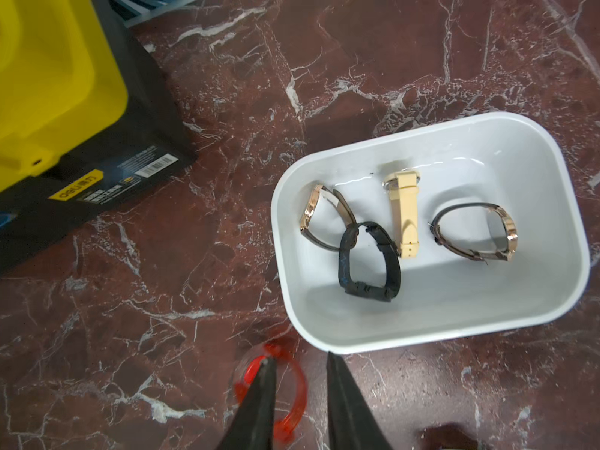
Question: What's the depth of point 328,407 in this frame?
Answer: I'd say 8.7 cm.

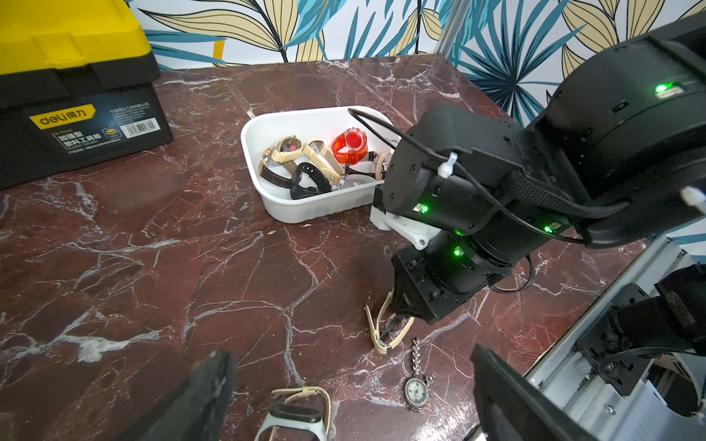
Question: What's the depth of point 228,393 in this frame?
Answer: I'd say 9.2 cm.

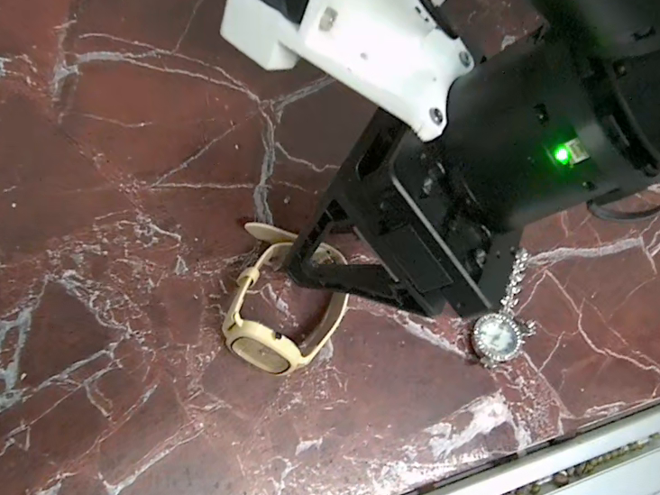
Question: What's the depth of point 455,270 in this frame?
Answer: I'd say 21.9 cm.

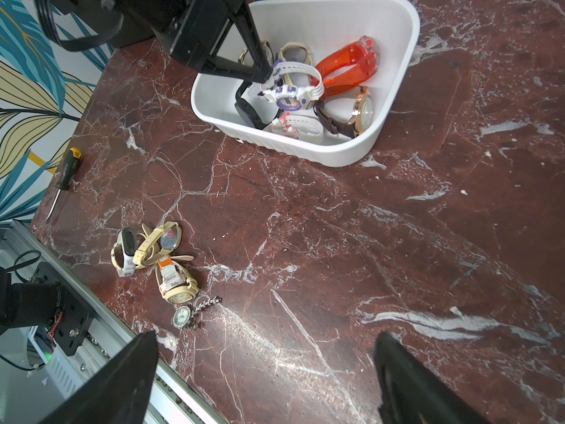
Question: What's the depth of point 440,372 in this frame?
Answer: I'd say 21.5 cm.

